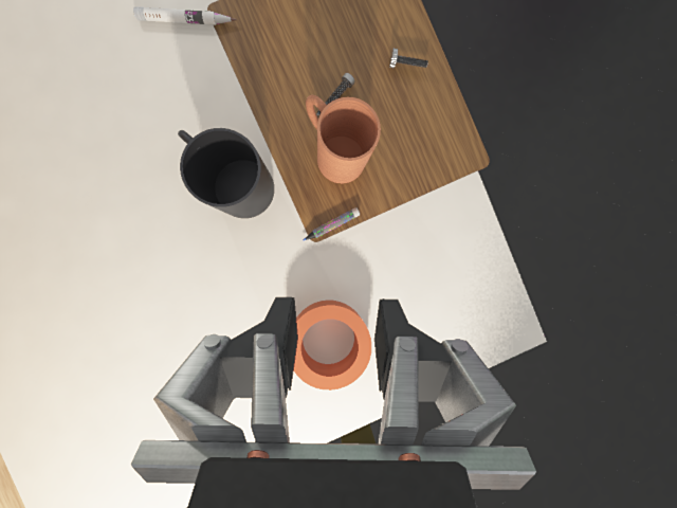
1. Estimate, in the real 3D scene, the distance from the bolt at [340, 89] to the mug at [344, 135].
6.4 centimetres
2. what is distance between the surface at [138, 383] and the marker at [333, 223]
35.7 centimetres
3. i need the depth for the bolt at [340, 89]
45.1 centimetres
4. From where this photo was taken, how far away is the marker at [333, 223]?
45.2 centimetres
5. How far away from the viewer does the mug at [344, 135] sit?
45.9 centimetres
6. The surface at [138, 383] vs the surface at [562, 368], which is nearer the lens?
the surface at [138, 383]
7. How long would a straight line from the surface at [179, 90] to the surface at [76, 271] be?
29.2 centimetres
